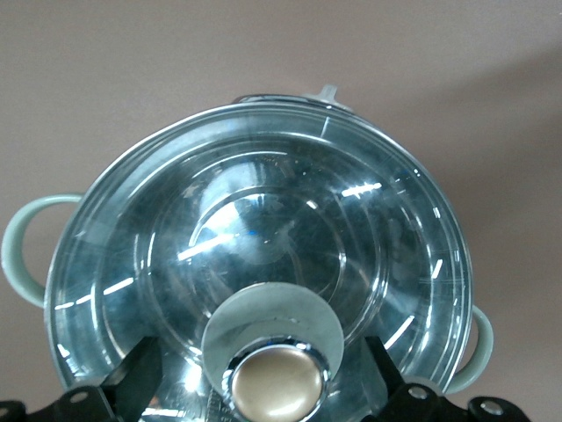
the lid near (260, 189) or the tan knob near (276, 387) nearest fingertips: tan knob
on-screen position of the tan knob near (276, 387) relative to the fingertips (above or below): below
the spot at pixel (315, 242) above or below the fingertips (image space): above
